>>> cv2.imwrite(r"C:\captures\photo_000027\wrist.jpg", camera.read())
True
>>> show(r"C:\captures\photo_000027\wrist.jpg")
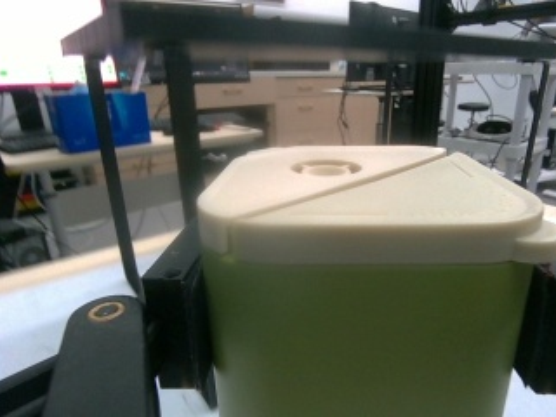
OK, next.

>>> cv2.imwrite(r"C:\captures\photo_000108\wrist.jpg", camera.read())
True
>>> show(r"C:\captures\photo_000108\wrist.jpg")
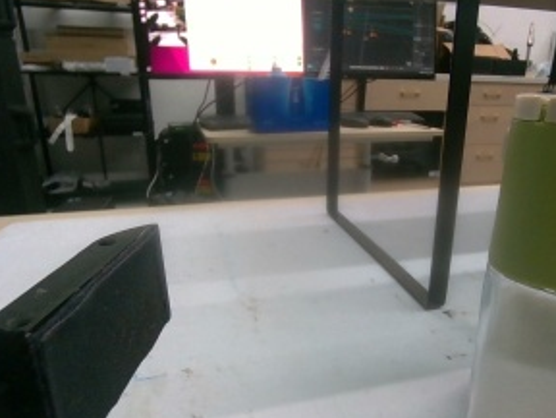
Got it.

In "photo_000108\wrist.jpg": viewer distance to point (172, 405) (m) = 0.18
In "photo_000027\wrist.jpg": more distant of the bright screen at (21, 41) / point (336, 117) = point (336, 117)
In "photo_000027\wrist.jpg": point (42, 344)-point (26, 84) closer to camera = point (42, 344)
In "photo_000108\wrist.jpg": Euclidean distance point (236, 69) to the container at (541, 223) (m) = 1.60
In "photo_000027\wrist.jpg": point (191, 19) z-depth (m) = 0.16
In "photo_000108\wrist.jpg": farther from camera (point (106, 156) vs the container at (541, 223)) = point (106, 156)
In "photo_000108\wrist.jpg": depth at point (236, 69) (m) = 1.60
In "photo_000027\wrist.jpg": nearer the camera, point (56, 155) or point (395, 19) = point (56, 155)
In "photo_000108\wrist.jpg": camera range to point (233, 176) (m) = 1.68
